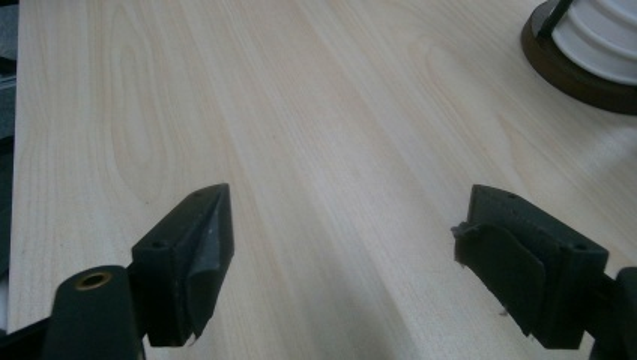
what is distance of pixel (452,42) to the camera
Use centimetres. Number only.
23
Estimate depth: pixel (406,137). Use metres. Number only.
0.18
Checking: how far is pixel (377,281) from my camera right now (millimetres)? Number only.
144
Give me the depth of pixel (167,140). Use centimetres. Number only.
18
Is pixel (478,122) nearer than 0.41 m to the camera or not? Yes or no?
yes
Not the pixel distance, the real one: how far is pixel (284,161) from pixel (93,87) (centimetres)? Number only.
13
